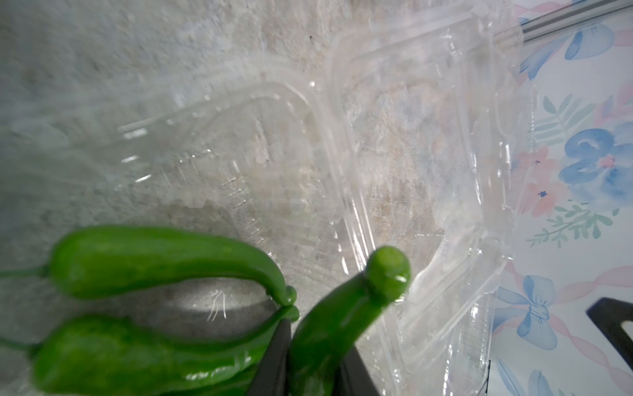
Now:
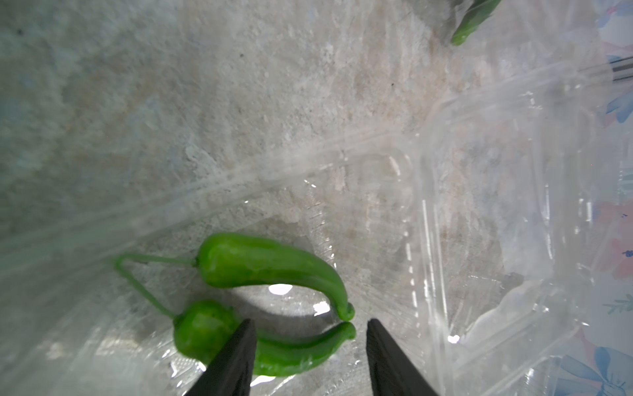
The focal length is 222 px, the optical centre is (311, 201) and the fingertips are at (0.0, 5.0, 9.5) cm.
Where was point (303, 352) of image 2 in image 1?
[238, 349]
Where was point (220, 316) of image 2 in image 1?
[104, 329]
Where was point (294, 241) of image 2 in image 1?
[212, 228]
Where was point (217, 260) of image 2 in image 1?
[78, 264]
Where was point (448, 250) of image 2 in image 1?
[393, 213]
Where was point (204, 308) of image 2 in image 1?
[77, 325]
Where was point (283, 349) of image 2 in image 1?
[210, 352]
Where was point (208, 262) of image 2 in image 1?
[62, 268]
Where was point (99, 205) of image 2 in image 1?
out of view
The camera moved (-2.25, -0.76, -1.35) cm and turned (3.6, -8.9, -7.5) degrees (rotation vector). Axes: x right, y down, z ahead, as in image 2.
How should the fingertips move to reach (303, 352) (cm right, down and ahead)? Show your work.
In image 1: (238, 349)
Lens distortion: small
Corrected for the turn = (238, 349) rotated by (-3.6, 8.9, 7.5) degrees = (253, 354)
Disparity in x = 253 − 303 = -50 px
Pixels from centre = 253 − 311 = -58 px
Depth = (focal length × move right − pixels from centre × move ahead) / disparity = (222 × (-2.25) − (-58) × (-1.35)) / (-50) = (-499.5 − 78.3) / (-50) = -577.8 / (-50) = 11.6 cm
Right of the camera ≈ -0.4 cm
Down from the camera ≈ 7.4 cm
From the fingertips = (right, down, depth) − fingertips = (-0.4, 7.4, 11.6) − (0.0, 5.0, 9.5) = (-0.4, 2.4, 2.1) cm
Between the fingers? no
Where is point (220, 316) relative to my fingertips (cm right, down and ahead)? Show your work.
In image 1: (104, 329)
Lens distortion: small
Corrected for the turn = (104, 329) rotated by (-3.6, 8.9, 7.5) degrees = (142, 307)
Disparity in x = 142 − 220 = -78 px
Pixels from centre = 142 − 311 = -169 px
Depth = (focal length × move right − pixels from centre × move ahead) / disparity = (222 × (-2.25) − (-169) × (-1.35)) / (-78) = (-499.5 − 228.15) / (-78) = -727.65 / (-78) = 9.3 cm
Right of the camera ≈ -3.8 cm
Down from the camera ≈ 4.5 cm
From the fingertips = (right, down, depth) − fingertips = (-3.8, 4.5, 9.3) − (0.0, 5.0, 9.5) = (-3.8, -0.5, -0.2) cm
Between the fingers? maybe
